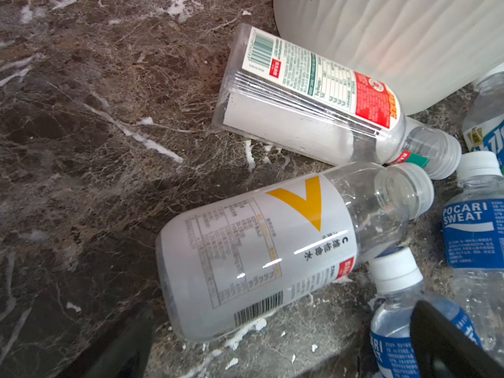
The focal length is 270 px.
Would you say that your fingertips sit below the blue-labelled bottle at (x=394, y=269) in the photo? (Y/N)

Y

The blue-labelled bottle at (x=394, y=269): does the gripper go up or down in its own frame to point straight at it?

down

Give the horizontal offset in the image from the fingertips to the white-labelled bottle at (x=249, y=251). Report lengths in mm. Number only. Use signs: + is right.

-14

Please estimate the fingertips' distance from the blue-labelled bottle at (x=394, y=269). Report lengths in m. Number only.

0.112

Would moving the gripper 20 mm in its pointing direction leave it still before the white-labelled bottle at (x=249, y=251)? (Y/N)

Y

